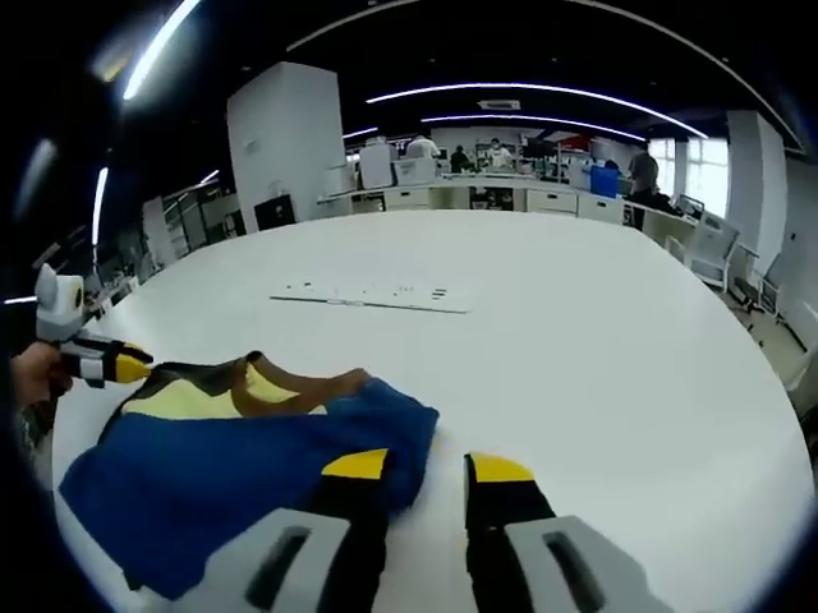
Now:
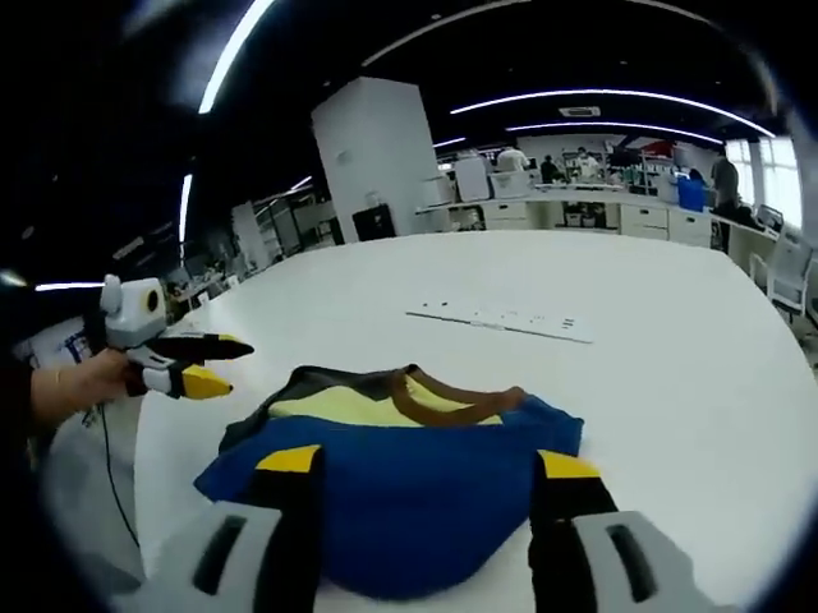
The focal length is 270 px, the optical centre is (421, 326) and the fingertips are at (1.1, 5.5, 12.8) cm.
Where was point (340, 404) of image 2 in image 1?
[177, 401]
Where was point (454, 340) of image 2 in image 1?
[312, 321]
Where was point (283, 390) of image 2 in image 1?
[139, 389]
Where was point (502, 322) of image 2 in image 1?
[364, 298]
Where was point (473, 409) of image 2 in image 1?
[300, 398]
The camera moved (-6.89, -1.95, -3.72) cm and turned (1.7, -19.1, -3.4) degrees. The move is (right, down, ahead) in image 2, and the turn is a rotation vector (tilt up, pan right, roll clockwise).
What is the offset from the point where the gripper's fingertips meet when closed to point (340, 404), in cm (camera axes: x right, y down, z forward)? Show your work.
In image 1: (177, 401)
Lens distortion: too large to triangulate
Estimated depth ~ 24.5 cm
Right of the camera ~ -7.9 cm
Down from the camera ~ 7.5 cm
Offset = (right, down, depth) - fingertips = (-7.9, 7.5, 24.5) - (1.1, 5.5, 12.8) = (-9.0, 2.0, 11.7) cm
If I closed now, would that point be between the fingertips? no
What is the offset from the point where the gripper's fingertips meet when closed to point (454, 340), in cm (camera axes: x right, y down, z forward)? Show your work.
In image 1: (312, 321)
Lens distortion: too large to triangulate
Estimated depth ~ 35.4 cm
Right of the camera = (x - centre x) * depth / focal length = (454 - 421) * 35.4 / 270 = 4.3 cm
Down from the camera = (y - centre y) * depth / focal length = (340 - 326) * 35.4 / 270 = 1.8 cm
Offset = (right, down, depth) - fingertips = (4.3, 1.8, 35.4) - (1.1, 5.5, 12.8) = (3.2, -3.7, 22.6) cm
If I closed now, would that point be between the fingertips? no
